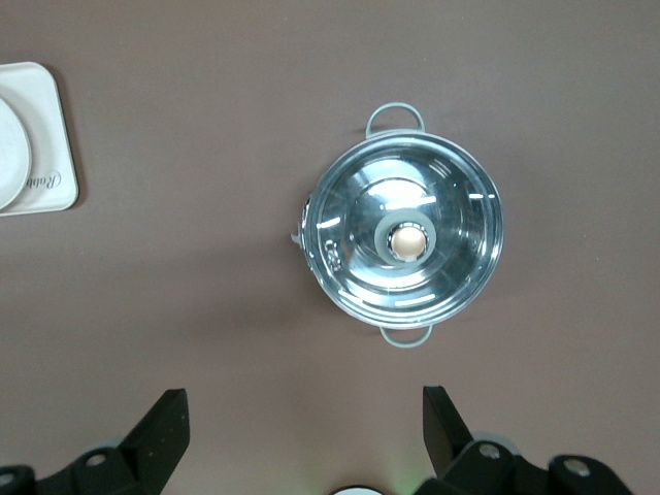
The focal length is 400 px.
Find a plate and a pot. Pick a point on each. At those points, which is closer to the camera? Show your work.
Plate: pixel (14, 143), depth ≈ 61.6 cm
Pot: pixel (399, 236), depth ≈ 42.5 cm
Comparison: 42.5 < 61.6
Answer: pot
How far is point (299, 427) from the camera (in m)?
0.69
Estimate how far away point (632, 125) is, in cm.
56.3
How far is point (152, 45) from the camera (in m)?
0.58
